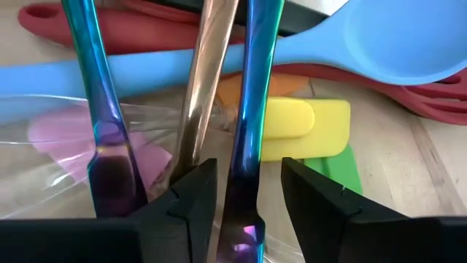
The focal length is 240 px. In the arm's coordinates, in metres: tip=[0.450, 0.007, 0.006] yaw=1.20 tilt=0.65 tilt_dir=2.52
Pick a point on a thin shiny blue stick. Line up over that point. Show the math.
Thin shiny blue stick: at (117, 188)
Spot straight below the gripper: (255, 171)
Error right in the picture ≈ -0.058 m
Error up in the picture ≈ -0.009 m
Picture right, in the arm's axes = (cos(yaw), sin(yaw)) = (cos(1.20), sin(1.20)) = (0.362, 0.932)
Picture up, in the arm's axes = (-sin(yaw), cos(yaw)) = (-0.932, 0.362)
Move = error right · picture right + error up · picture up = -0.058 · (0.362, 0.932) + (-0.009) · (-0.932, 0.362) = (-0.013, -0.057) m
Goal = tip + move = (0.450, 0.007) + (-0.013, -0.057) = (0.437, -0.050) m
Length of the move = √((-0.013)² + (-0.057)²) = 0.058 m
Lined up already (within 0.02 m)? 0.058 ≥ 0.02, so no
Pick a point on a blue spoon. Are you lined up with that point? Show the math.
Blue spoon: at (395, 40)
Spot straight below the gripper: (255, 171)
Error right in the picture ≈ 0.068 m
Error up in the picture ≈ 0.064 m
Picture right, in the arm's axes = (cos(yaw), sin(yaw)) = (cos(1.20), sin(1.20)) = (0.362, 0.932)
Picture up, in the arm's axes = (-sin(yaw), cos(yaw)) = (-0.932, 0.362)
Move = error right · picture right + error up · picture up = 0.068 · (0.362, 0.932) + 0.064 · (-0.932, 0.362) = (-0.035, 0.087) m
Goal = tip + move = (0.450, 0.007) + (-0.035, 0.087) = (0.415, 0.094) m
Length of the move = √((-0.035)² + 0.087²) = 0.094 m
Lined up (within 0.02 m)? 0.094 ≥ 0.02, so no
